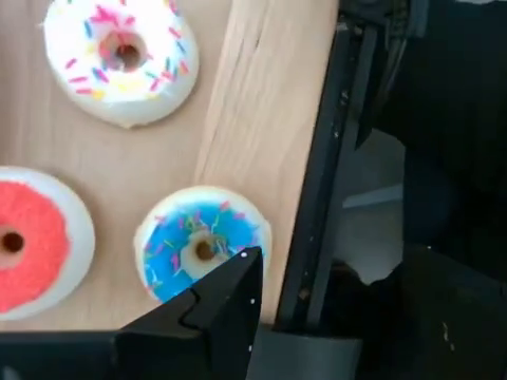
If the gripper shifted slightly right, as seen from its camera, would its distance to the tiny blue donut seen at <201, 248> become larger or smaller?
Larger.

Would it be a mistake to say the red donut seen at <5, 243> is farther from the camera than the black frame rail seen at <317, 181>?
Yes.

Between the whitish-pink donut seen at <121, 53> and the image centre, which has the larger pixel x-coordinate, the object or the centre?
The centre.

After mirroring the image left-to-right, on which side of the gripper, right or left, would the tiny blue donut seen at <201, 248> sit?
Right.

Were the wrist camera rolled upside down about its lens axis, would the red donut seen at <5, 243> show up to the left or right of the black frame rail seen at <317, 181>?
Right.

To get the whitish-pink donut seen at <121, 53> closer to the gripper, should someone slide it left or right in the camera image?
Right.

